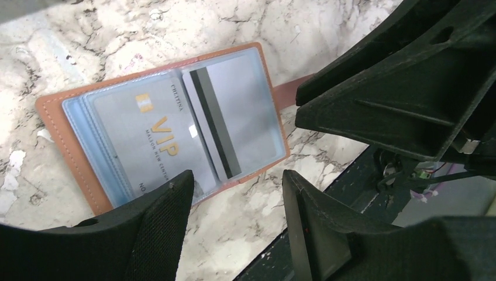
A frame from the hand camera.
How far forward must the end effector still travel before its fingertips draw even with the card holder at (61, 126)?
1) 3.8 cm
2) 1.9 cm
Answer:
2
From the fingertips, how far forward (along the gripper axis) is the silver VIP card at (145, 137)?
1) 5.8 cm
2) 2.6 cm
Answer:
2
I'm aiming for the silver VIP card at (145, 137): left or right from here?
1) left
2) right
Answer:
1
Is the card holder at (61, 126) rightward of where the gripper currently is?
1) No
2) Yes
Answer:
1
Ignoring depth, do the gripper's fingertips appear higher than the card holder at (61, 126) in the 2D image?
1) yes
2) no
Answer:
2
